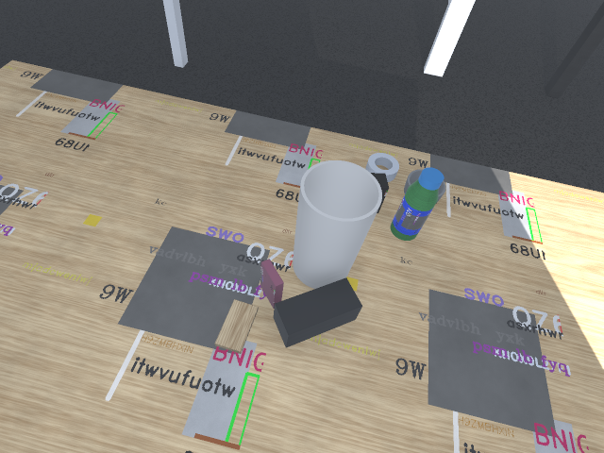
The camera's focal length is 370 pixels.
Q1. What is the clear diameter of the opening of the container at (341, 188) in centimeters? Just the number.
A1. 8.4

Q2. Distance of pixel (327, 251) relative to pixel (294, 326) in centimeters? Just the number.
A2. 9.4

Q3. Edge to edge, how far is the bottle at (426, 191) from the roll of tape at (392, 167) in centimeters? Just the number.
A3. 8.1

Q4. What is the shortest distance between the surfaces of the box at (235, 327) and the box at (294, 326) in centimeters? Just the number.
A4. 2.2

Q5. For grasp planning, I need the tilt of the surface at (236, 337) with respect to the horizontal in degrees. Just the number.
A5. 0

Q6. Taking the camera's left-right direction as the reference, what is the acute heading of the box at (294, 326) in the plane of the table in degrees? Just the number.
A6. 24

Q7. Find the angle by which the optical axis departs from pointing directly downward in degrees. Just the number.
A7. 38

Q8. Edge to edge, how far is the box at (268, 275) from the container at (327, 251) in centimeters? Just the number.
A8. 3.8

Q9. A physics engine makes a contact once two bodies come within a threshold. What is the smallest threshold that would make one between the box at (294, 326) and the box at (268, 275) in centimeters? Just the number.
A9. 1.1

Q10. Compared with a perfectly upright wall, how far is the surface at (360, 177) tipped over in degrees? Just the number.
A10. 1

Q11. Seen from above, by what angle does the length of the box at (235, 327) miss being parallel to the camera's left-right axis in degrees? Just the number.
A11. 74

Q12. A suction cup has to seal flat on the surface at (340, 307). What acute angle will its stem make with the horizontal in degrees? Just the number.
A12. 90

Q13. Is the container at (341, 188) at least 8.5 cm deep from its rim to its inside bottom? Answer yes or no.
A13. Yes

